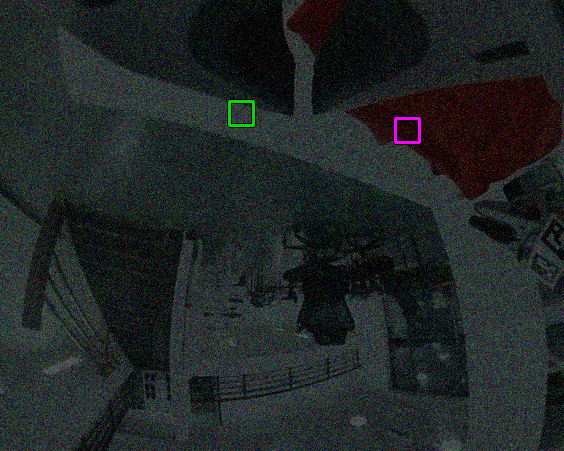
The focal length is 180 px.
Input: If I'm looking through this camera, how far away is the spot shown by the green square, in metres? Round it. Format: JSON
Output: {"value_m": 0.2}
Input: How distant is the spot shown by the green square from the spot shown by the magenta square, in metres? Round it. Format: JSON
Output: {"value_m": 0.2}
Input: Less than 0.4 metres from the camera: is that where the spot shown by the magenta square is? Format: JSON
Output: {"value": true}
